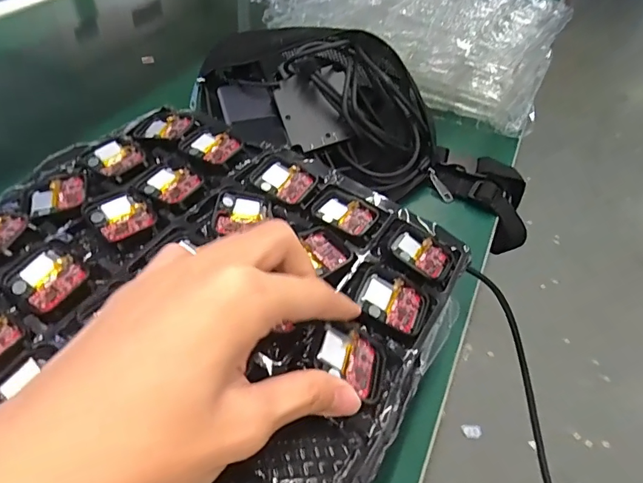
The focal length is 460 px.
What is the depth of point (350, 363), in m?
0.24
